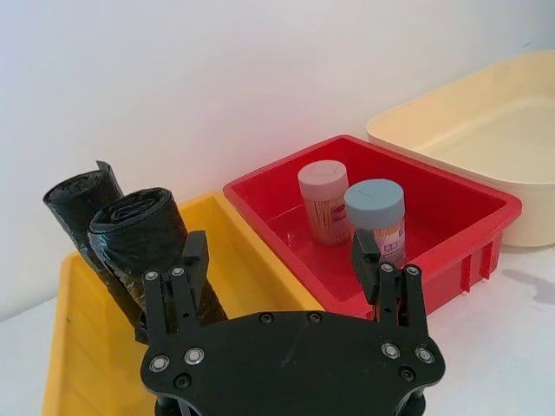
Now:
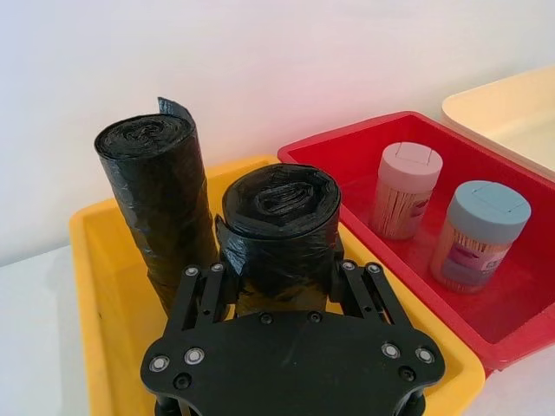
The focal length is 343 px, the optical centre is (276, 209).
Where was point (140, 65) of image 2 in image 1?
[106, 141]
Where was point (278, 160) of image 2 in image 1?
[223, 195]
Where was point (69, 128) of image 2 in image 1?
hidden
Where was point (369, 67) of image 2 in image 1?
[300, 106]
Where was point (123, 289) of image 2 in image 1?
[108, 313]
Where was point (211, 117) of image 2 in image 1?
[170, 170]
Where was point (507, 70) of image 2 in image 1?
[445, 82]
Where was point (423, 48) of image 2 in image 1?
[348, 82]
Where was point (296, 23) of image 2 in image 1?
[222, 87]
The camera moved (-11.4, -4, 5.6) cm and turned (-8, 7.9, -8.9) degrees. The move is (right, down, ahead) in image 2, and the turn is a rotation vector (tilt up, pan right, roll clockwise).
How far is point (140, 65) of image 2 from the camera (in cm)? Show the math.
Match in image 1: (106, 141)
Lens distortion: small
With the camera's turn undone = (106, 141) rotated by (8, -7.9, 8.9) degrees = (51, 48)
Disparity in x = 51 − 140 = -89 px
Pixels from centre = 51 − 276 = -225 px
Depth = (focal length × move right − pixels from centre × move ahead) ÷ disparity = (343 × (-11.4) − (-225) × 5.6) ÷ (-89) = (-3910.2 − (-1260)) ÷ (-89) = -2650.2 ÷ (-89) = 29.8 cm
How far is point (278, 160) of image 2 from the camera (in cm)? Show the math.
Match in image 1: (223, 195)
Lens distortion: small
With the camera's turn undone = (223, 195) rotated by (8, -7.9, 8.9) degrees = (179, 133)
Disparity in x = 179 − 278 = -99 px
Pixels from centre = 179 − 276 = -97 px
Depth = (focal length × move right − pixels from centre × move ahead) ÷ disparity = (343 × (-11.4) − (-97) × 5.6) ÷ (-99) = (-3910.2 − (-543.2)) ÷ (-99) = -3367 ÷ (-99) = 34.0 cm
